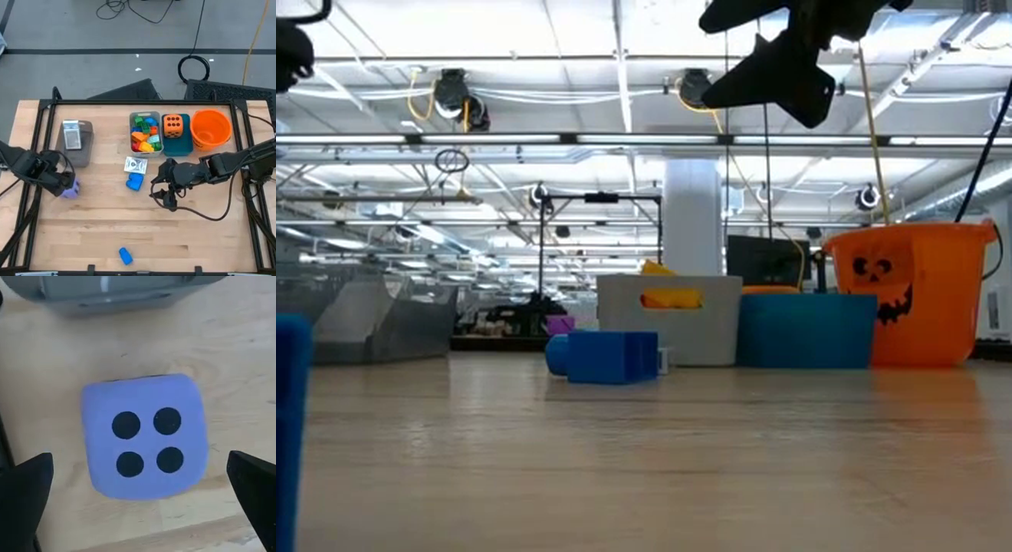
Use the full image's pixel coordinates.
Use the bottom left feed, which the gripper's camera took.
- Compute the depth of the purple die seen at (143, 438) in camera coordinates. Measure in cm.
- Maybe 15.3 centimetres.
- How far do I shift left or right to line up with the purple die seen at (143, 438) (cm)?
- It comes to 0.7 centimetres to the right.
